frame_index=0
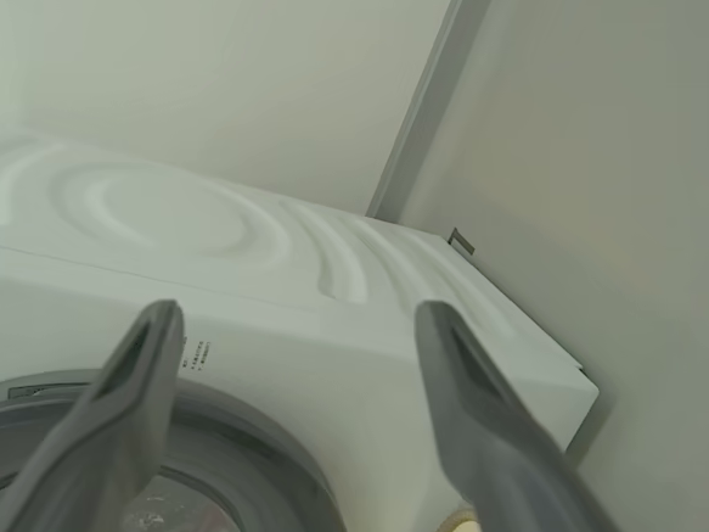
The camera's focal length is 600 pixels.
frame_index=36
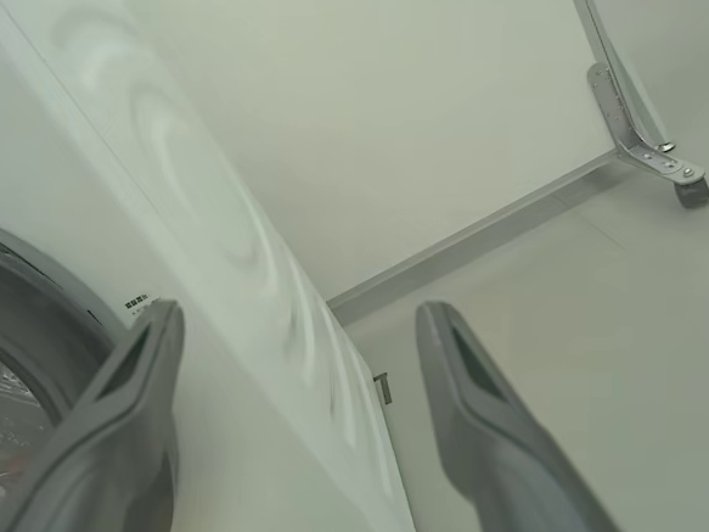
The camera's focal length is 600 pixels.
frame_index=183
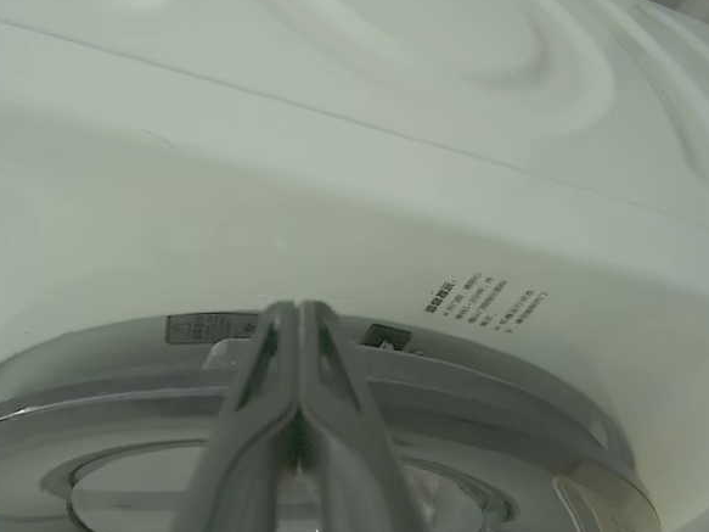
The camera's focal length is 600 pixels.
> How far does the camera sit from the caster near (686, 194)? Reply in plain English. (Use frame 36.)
The depth of the caster near (686, 194) is 87.7 centimetres.
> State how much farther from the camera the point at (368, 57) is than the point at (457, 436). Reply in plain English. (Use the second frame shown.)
The distance from the camera to the point at (368, 57) exceeds that to the point at (457, 436) by 82.6 centimetres.
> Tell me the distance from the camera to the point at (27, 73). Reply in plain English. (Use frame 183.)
The picture puts the point at (27, 73) at a depth of 15.2 centimetres.
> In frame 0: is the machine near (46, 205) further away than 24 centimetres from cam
yes
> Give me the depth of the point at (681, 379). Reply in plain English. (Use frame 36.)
The picture puts the point at (681, 379) at a depth of 66.1 centimetres.
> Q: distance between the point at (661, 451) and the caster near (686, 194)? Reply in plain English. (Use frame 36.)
The distance from the point at (661, 451) to the caster near (686, 194) is 41.6 centimetres.
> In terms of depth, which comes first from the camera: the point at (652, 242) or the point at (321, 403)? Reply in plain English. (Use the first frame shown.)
Of the point at (652, 242) and the point at (321, 403), the shallower in depth is the point at (321, 403).
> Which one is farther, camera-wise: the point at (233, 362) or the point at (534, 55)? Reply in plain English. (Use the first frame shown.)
Between the point at (233, 362) and the point at (534, 55), the one lying at greater depth is the point at (534, 55).
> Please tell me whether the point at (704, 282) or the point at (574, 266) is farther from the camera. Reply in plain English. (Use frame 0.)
In terms of distance to the camera, between the point at (704, 282) and the point at (574, 266) the larger belongs to the point at (574, 266).
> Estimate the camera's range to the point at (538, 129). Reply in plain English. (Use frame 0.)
Looking through the camera, the point at (538, 129) is about 77.3 centimetres away.
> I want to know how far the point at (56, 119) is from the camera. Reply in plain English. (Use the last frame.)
The distance between the lens and the point at (56, 119) is 15.0 centimetres.
